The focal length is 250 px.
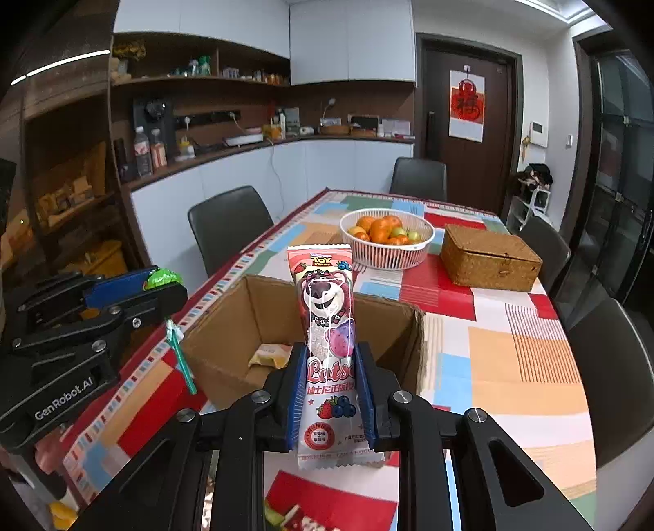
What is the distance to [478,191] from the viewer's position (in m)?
2.047

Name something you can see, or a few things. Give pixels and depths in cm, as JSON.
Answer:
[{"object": "bench", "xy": [510, 360], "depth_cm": 35.7}, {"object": "tall pink bear-print snack packet", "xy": [327, 326], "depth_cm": 11.7}, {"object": "small yellow packet", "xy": [269, 354], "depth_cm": 34.9}]

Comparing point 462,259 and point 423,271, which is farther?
point 423,271

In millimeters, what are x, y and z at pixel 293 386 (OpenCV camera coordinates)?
(-13, 37, 82)

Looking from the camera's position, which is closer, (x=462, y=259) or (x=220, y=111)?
(x=462, y=259)

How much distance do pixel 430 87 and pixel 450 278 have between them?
2.141 meters

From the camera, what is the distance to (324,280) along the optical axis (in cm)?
12.8

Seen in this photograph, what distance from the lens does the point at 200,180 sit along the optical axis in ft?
3.351

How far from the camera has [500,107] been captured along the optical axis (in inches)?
58.70

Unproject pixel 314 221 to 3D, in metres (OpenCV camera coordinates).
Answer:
(-0.059, -0.212, 0.872)

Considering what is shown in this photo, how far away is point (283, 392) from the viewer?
0.258 feet

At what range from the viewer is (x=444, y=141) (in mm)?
1902

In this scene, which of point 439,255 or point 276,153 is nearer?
point 439,255

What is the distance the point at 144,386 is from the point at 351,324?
42.1cm

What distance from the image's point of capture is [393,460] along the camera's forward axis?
0.250m

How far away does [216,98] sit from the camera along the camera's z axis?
51.39 inches

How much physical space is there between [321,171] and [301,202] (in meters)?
0.321

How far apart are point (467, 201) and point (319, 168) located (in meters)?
1.463
